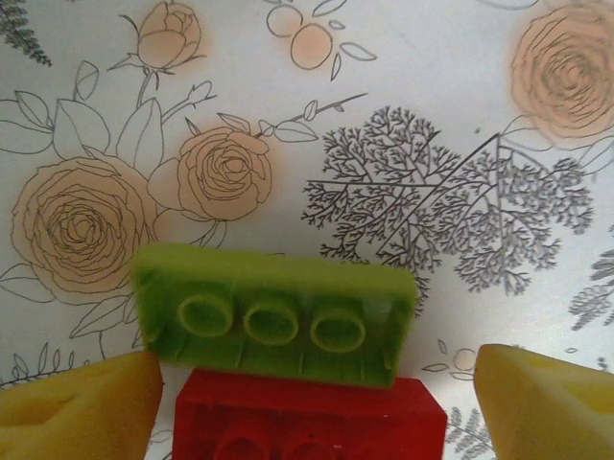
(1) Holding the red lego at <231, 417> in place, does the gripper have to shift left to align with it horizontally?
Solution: yes
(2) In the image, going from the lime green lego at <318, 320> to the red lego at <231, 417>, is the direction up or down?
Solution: down
